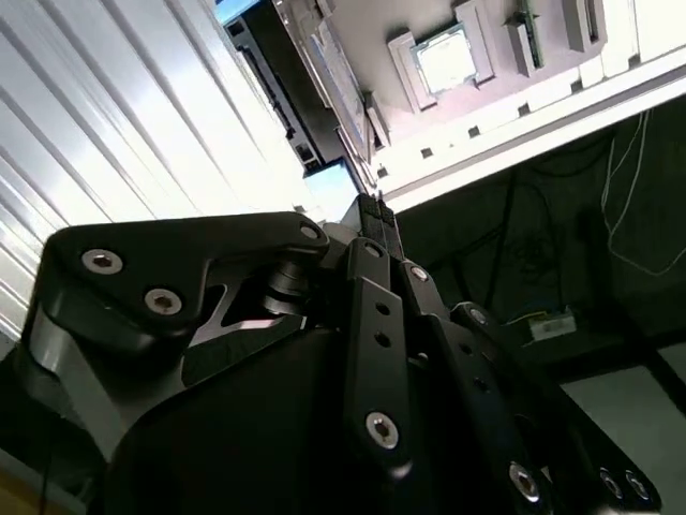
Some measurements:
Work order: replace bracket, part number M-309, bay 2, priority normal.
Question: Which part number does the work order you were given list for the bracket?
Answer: M-309

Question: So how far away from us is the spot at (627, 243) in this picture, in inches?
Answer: Roughly 53.4 inches.

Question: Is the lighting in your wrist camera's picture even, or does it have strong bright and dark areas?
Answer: Strong bright and dark areas

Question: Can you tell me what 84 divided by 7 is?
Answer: 12

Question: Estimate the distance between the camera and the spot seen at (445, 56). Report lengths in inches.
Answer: It's roughly 11.3 inches from the lens.

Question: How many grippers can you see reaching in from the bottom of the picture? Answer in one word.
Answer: One

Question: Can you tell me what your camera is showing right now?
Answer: A black mechanical gripper with metal screws reaches toward a brightly lit pale panel with slots and raised parts, next to a ridged light surface, with loose cables in a dark area to the right.

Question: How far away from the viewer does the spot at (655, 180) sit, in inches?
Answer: It's 48.7 inches away.

